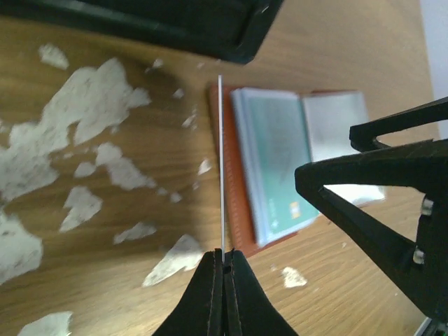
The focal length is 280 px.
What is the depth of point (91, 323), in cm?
10.9
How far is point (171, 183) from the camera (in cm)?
13.9
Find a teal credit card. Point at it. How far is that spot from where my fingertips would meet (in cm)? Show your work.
Where the fingertips would meet: pixel (225, 269), depth ≈ 9.5 cm
Teal credit card: pixel (276, 136), depth ≈ 17.9 cm
Forward = object depth - fingertip depth = 17.9 - 9.5 = 8.4 cm
Right of the fingertips ≈ 3.4 cm
Down from the fingertips ≈ -5.7 cm
Total distance = sqrt(forward^2 + right^2 + down^2) = sqrt(8.4^2 + 3.4^2 + (-5.7)^2) = 10.7 cm
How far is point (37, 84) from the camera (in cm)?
10.6
